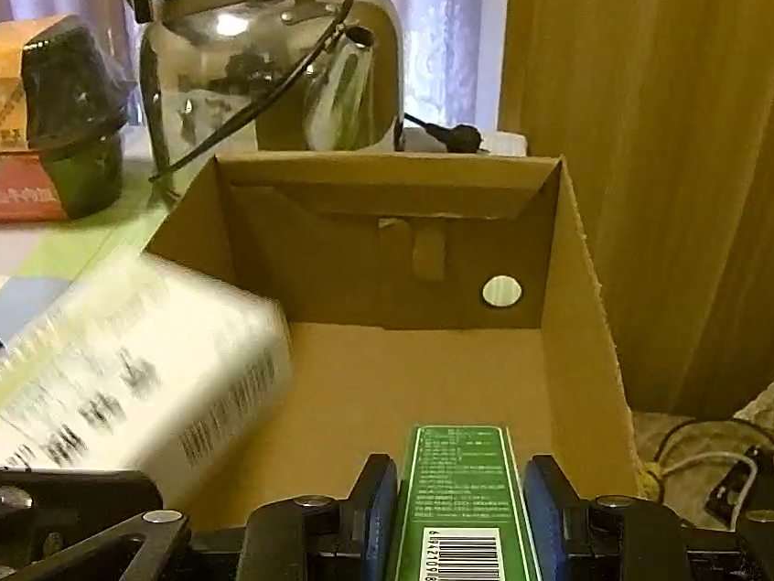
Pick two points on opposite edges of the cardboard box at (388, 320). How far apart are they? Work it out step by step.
Physical size ≈ 17.6 cm
Opposite edges: (375, 156), (400, 461)
Size in pixels = √((400 − 375)² + (461 − 156)²) = 306 px
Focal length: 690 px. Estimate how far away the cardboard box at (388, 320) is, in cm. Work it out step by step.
Depth = focal length × physical size ÷ size in pixels = 690 × 17.6 ÷ 306 = 39.7 cm
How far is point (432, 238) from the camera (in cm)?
41.7
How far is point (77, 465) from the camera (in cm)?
13.9
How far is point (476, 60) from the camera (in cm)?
148.8
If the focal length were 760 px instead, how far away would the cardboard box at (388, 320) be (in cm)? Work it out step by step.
Depth = focal length × physical size ÷ size in pixels = 760 × 17.6 ÷ 306 = 43.7 cm
